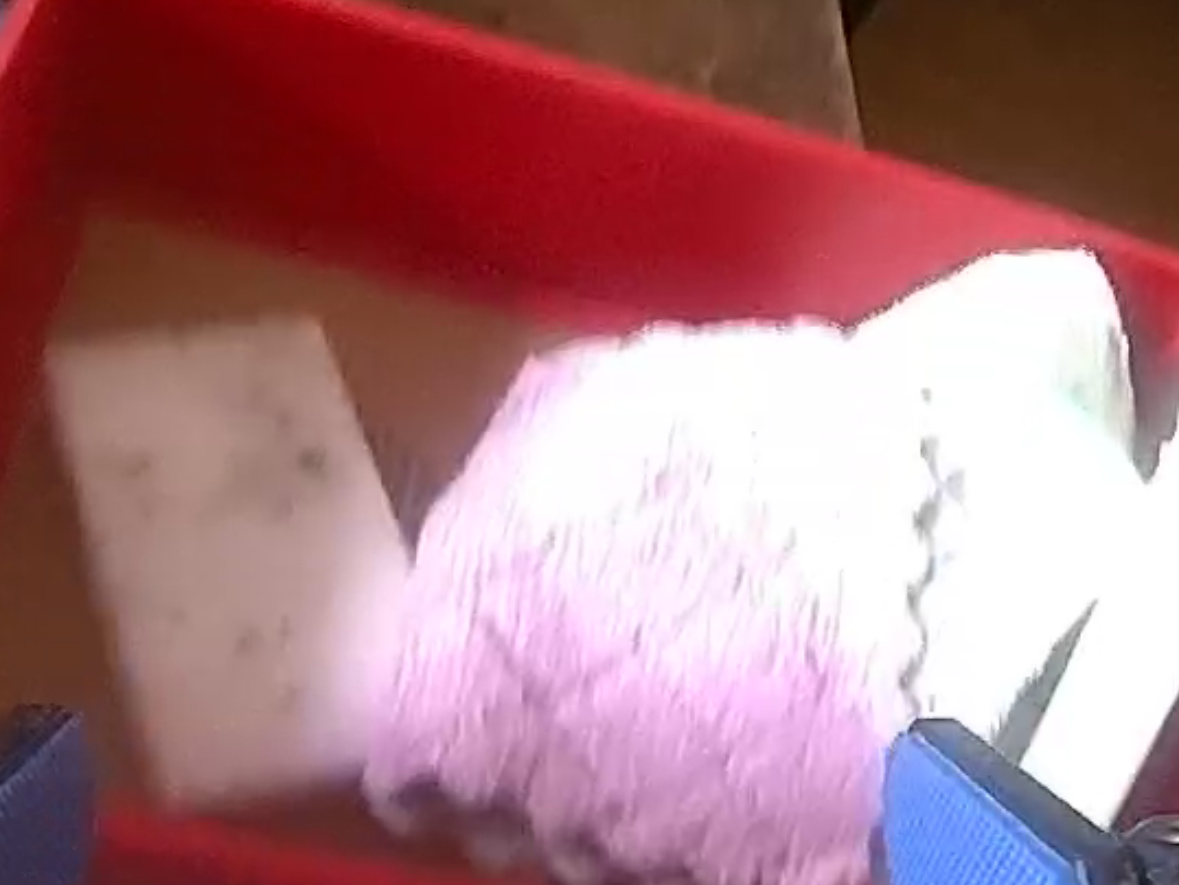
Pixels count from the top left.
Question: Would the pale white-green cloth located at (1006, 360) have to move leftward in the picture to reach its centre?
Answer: yes

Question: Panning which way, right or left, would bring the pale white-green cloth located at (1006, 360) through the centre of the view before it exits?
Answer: right

